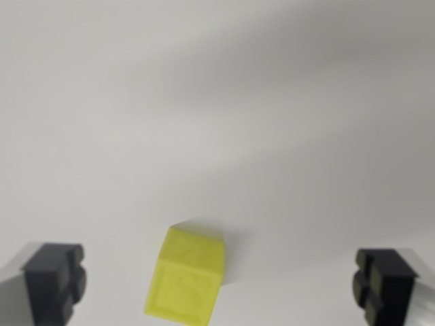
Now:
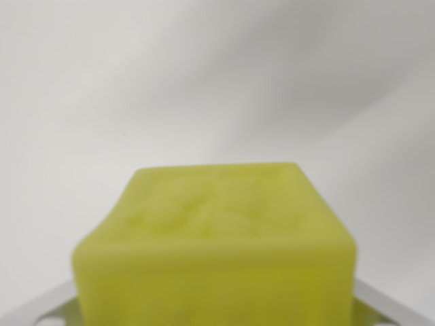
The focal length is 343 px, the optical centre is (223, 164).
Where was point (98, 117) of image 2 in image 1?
[103, 213]
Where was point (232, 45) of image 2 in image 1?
[215, 196]
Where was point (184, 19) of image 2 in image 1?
[187, 170]
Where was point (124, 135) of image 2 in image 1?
[118, 230]
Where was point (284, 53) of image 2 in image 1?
[249, 212]
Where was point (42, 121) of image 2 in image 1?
[59, 203]
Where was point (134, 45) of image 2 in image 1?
[146, 175]
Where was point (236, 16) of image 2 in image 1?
[224, 180]
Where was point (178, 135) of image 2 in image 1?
[157, 241]
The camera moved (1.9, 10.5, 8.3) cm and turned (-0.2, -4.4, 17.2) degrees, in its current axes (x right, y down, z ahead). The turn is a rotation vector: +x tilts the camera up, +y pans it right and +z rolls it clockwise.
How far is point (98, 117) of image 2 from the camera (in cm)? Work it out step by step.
Match in image 1: (103, 213)
Lens distortion: small
Corrected for the turn = (103, 213) rotated by (0.2, 4.4, -17.2) degrees = (151, 239)
Parallax in y = 239 - 117 = 122 px
Pixels from centre = 239 - 164 = 75 px
Depth = (focal length × move down - pixels from centre × move ahead) / parallax = (343 × 10.5 - 75 × 8.3) / 122 = (3601.5 - 622.5) / 122 = 2979 / 122 = 24.4 cm
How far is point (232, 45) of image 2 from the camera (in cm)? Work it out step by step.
Match in image 1: (215, 196)
Lens distortion: small
Corrected for the turn = (215, 196) rotated by (0.2, 4.4, -17.2) degrees = (251, 192)
Parallax in y = 192 - 45 = 147 px
Pixels from centre = 192 - 164 = 28 px
Depth = (focal length × move down - pixels from centre × move ahead) / parallax = (343 × 10.5 - 28 × 8.3) / 147 = (3601.5 - 232.4) / 147 = 3369.1 / 147 = 22.9 cm
